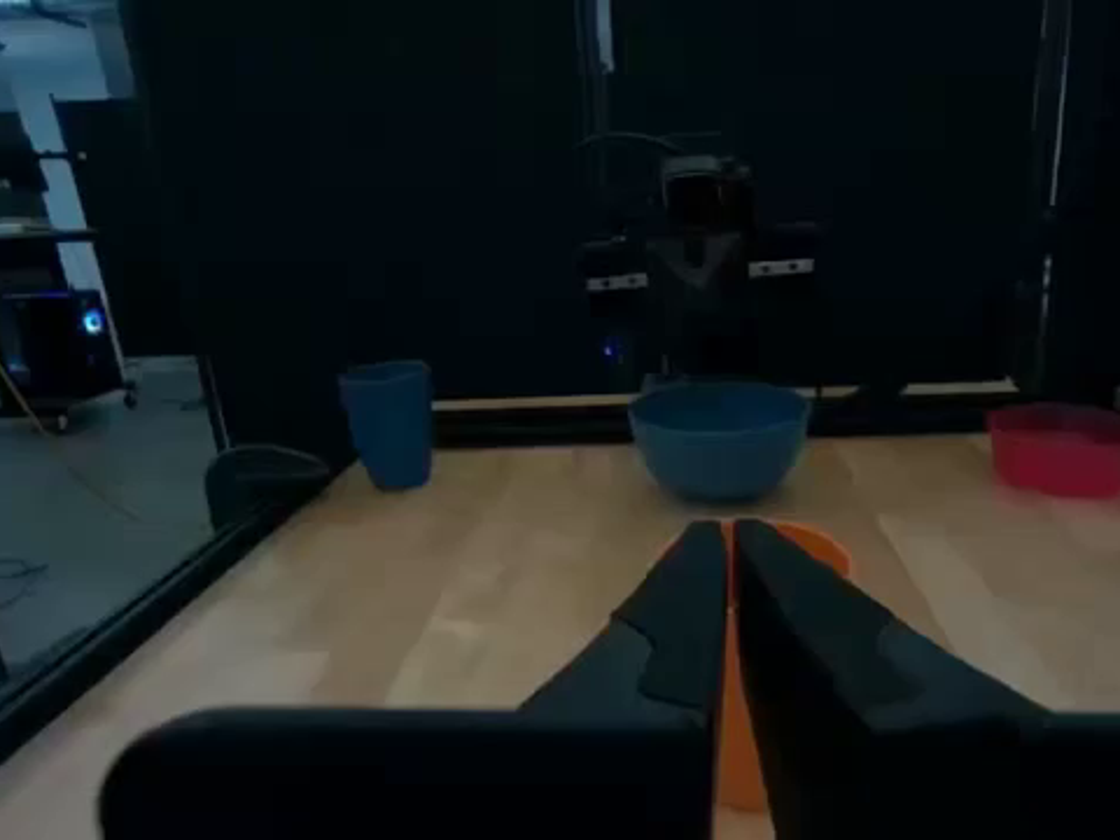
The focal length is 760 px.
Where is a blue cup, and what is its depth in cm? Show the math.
Position in the image: (383, 388)
Edges: (350, 427), (429, 424)
Size in the image = sqrt((429 - 350)**2 + (427 - 424)**2) = 79 px
Physical size ~ 6.6 cm
Depth = focal length * physical size / size in the image = 760 * 6.6 / 79 = 63.5 cm
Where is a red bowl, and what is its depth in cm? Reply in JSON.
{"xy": [1069, 446], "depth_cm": 57.9}
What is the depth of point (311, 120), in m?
0.790
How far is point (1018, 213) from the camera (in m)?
0.776
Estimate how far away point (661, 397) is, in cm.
65.3
